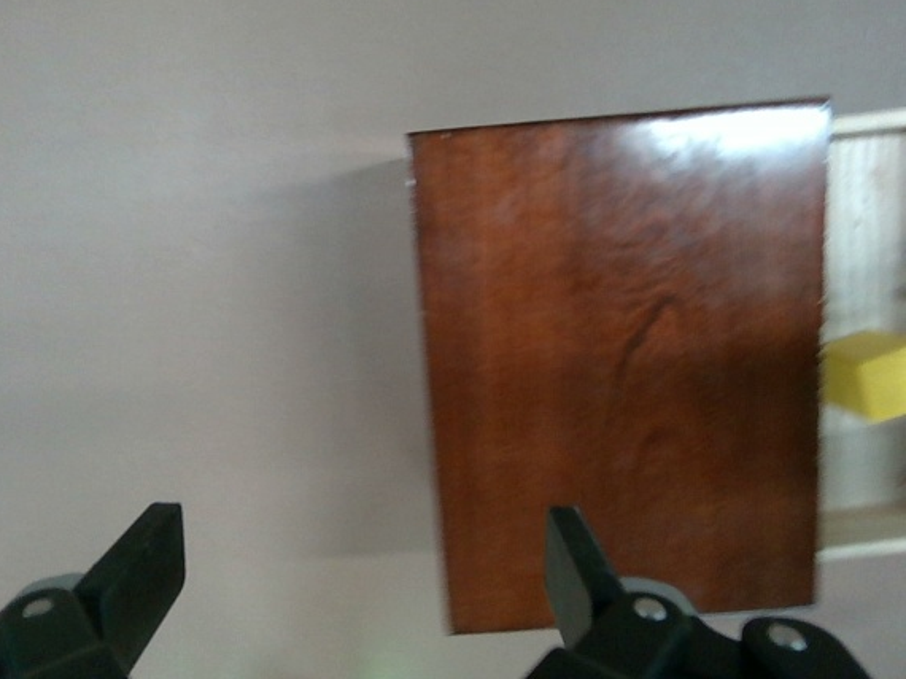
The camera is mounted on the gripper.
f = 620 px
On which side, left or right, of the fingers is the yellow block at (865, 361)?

right

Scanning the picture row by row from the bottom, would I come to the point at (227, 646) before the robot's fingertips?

yes

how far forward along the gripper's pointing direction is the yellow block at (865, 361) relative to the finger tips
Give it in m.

0.276

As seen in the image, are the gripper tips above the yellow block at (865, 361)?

no

